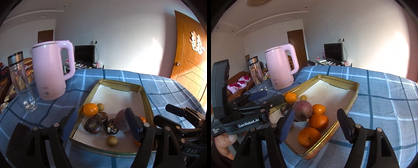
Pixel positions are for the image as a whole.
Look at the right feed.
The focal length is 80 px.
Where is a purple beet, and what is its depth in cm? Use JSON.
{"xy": [303, 112], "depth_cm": 16.3}
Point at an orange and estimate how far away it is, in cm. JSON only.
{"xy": [291, 97], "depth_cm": 24.9}
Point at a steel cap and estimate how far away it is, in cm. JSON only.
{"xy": [253, 61], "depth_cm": 28.3}
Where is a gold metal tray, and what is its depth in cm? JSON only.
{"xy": [354, 94], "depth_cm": 21.3}
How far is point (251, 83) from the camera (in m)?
1.883
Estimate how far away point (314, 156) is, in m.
0.123
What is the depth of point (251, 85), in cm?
181.8
